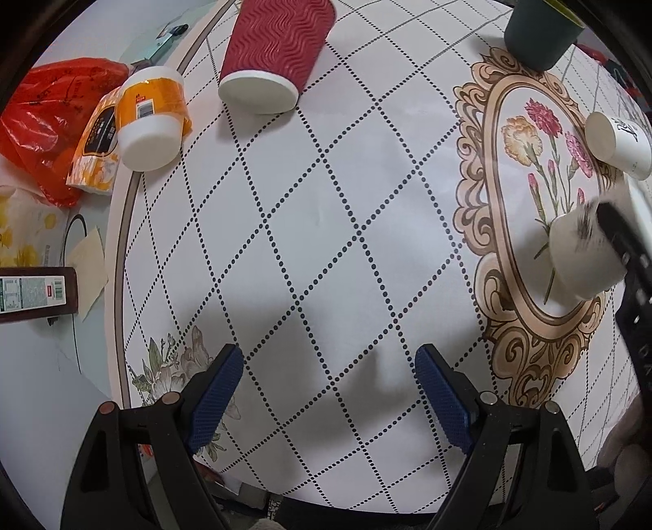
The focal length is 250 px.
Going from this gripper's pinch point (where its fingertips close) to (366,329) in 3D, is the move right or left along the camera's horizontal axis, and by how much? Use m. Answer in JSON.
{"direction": "right", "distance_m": 0.027}

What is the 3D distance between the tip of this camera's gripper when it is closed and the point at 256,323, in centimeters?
7.6

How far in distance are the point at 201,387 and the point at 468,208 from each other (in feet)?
0.626

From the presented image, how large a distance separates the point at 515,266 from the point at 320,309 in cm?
15.3

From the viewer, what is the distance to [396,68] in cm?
16.0

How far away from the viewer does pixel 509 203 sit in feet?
0.491

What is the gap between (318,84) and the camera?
17.3cm

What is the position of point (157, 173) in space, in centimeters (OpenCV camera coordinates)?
(-17.8, -10.9, 20.2)

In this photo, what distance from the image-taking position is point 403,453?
0.166 meters

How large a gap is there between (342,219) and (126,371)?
11.89 inches

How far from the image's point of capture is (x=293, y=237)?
0.584 ft

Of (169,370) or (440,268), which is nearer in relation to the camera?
(440,268)

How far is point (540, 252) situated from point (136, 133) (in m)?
0.343

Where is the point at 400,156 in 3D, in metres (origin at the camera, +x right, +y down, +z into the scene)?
(0.054, -0.089, 0.164)

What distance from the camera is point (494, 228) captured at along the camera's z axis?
0.502ft

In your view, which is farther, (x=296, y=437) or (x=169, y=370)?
(x=169, y=370)

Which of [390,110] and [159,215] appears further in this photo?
[159,215]

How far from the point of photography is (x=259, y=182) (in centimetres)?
18.2

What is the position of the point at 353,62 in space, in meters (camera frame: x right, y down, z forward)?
(0.024, -0.197, 0.166)

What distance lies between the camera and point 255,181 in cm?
18.3

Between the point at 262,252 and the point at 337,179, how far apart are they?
77mm

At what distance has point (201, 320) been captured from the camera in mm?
193

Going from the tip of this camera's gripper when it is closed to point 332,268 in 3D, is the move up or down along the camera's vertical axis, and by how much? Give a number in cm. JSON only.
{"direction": "up", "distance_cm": 4.1}

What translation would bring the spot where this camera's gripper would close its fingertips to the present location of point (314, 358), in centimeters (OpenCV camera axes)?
(-0.9, 2.5, 4.6)

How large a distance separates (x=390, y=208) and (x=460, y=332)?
0.102 m
